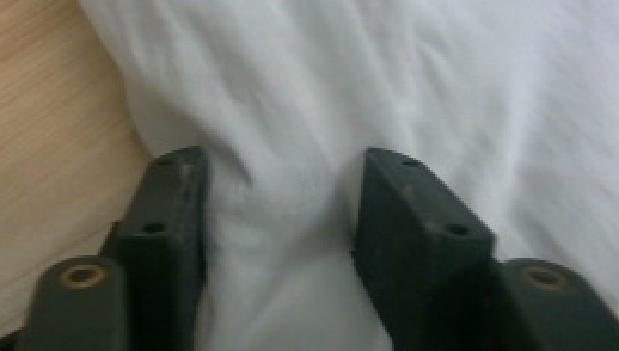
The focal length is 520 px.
depth of the spot at (237, 39)
Roughly is fine.
Answer: About 12 centimetres.
Find the distance between the spot at (213, 22) and the camera. Roughly is fine.
Answer: About 12 centimetres.
Distance of the spot at (319, 51) from camera < 10 centimetres?
Answer: No.
